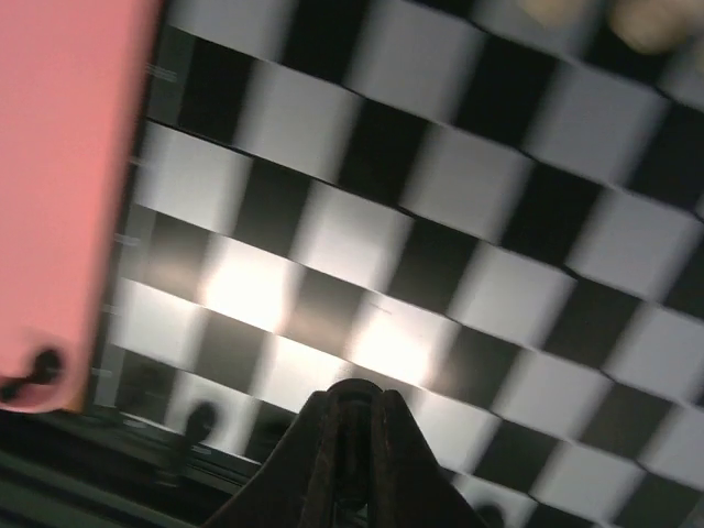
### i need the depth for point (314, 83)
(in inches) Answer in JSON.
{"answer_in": 5.8}

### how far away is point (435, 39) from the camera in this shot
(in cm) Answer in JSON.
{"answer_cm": 13.9}

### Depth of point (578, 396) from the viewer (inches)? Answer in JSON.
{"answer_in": 6.6}

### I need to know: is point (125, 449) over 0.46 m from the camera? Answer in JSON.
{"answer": false}

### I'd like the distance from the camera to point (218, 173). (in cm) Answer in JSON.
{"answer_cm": 15.9}

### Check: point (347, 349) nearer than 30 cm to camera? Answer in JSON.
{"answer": true}

